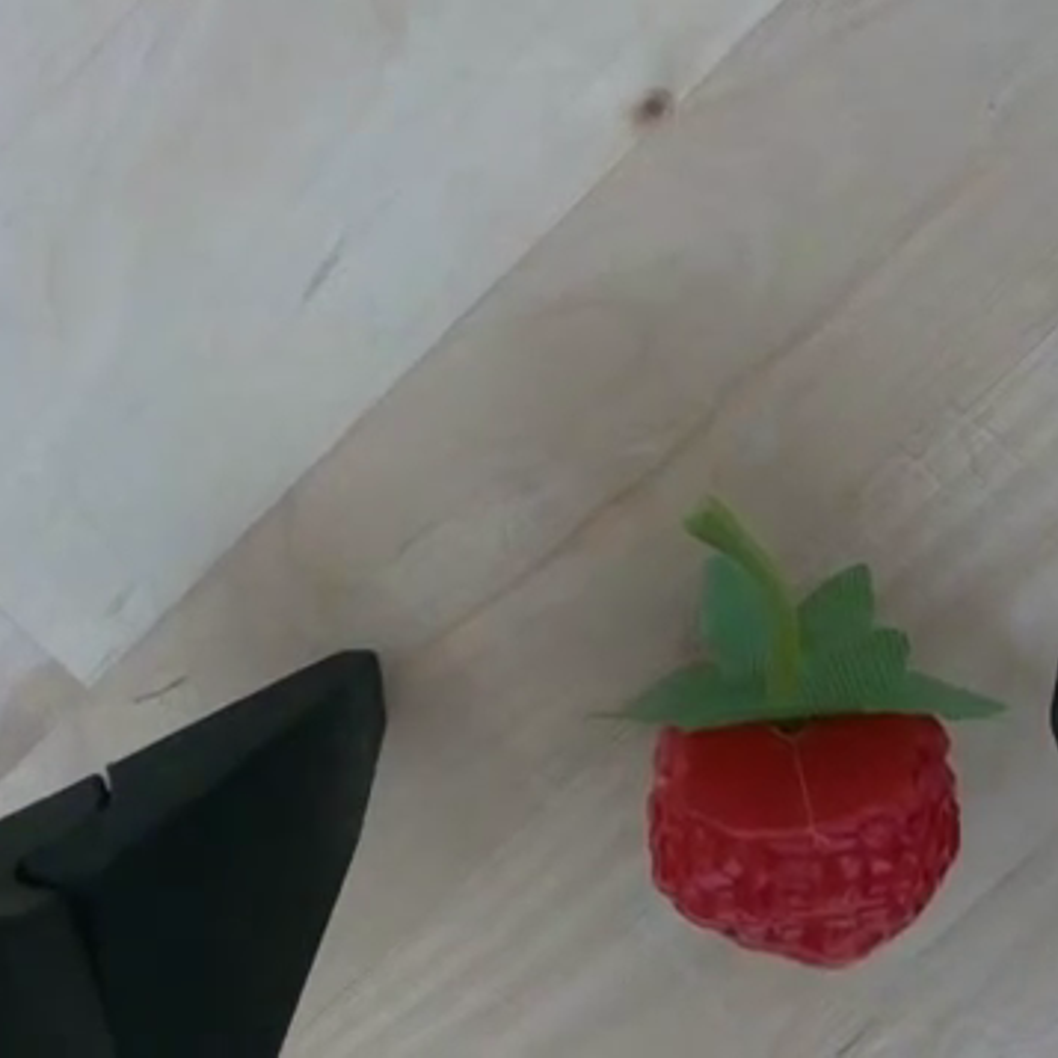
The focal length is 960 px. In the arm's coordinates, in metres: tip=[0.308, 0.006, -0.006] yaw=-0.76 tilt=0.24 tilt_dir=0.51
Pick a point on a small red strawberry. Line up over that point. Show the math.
Small red strawberry: pixel (804, 810)
Going straight down, the gripper lands at: (728, 701)
Offset right in the picture ≈ 0.003 m
Offset up in the picture ≈ -0.004 m
Picture right, in the arm's axes = (cos(yaw), sin(yaw)) = (cos(-0.76), sin(-0.76)) = (0.725, -0.689)
Picture up, in the arm's axes = (-sin(yaw), cos(yaw)) = (0.689, 0.725)
Move = offset right * picture right + offset up * picture up = 0.003 * (0.725, -0.689) + (-0.004) * (0.689, 0.725) = (-0.001, -0.005) m
New position = tip + move = (0.308, 0.006) + (-0.001, -0.005) = (0.307, 0.001) m
Distance to move = sqrt((-0.001)^2 + (-0.005)^2) = 0.005 m
Lined up to begin with (within 0.02 m)? 0.005 < 0.02, so yes
